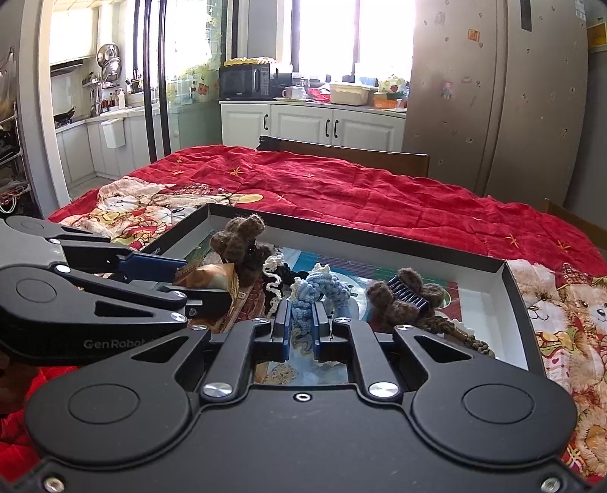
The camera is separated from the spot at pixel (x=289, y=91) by 1.77 metres.
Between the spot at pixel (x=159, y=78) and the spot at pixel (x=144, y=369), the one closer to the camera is the spot at pixel (x=144, y=369).
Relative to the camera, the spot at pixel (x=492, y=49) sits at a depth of 0.80 metres.
